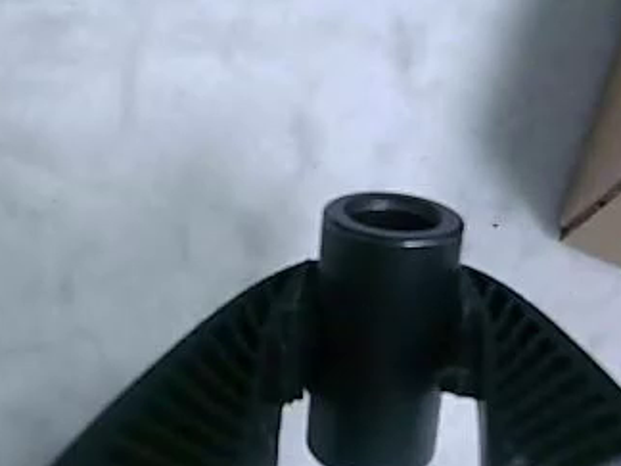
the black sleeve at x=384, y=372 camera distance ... 121 millimetres
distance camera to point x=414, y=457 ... 127 millimetres
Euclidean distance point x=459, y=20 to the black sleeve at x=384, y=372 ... 111 millimetres
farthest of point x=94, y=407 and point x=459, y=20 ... point x=459, y=20
